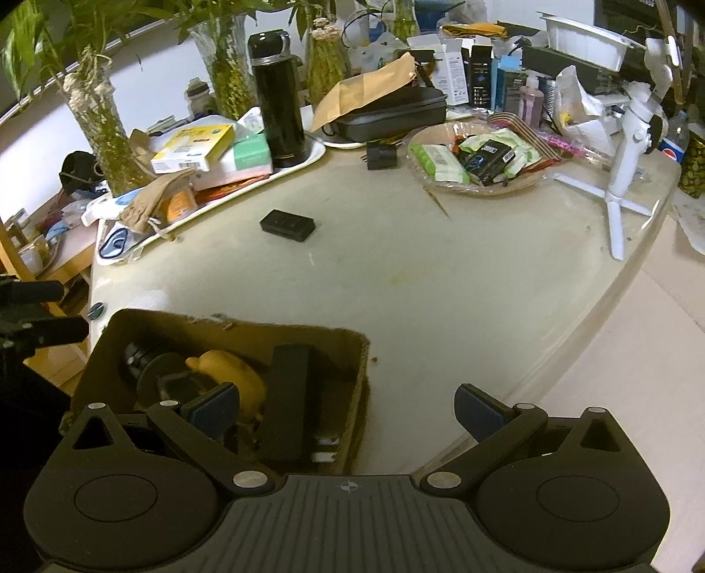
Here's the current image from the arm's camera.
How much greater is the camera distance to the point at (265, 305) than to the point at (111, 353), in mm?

97 millimeters

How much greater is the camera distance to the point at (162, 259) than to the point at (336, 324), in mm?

99 millimeters

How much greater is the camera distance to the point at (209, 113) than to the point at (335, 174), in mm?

219 millimeters

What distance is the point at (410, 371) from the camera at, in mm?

275 millimeters

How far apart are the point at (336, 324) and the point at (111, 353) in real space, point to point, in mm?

218 millimeters

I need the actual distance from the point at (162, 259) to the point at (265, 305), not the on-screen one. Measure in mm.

203 millimeters

